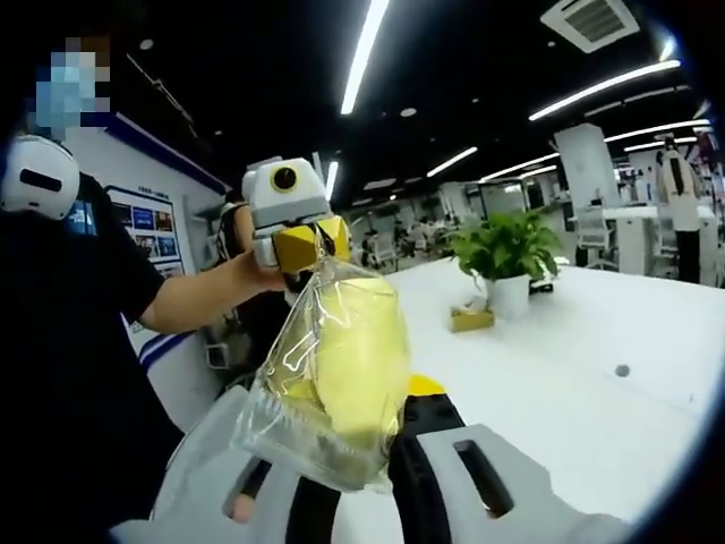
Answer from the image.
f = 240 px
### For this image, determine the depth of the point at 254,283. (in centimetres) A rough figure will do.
27 centimetres

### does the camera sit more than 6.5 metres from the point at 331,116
No

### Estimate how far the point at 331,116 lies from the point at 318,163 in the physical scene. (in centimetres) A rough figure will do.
119 centimetres

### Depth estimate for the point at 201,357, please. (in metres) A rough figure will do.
1.68 metres

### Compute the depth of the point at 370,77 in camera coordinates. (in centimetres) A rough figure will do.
205 centimetres

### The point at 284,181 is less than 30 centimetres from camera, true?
Yes

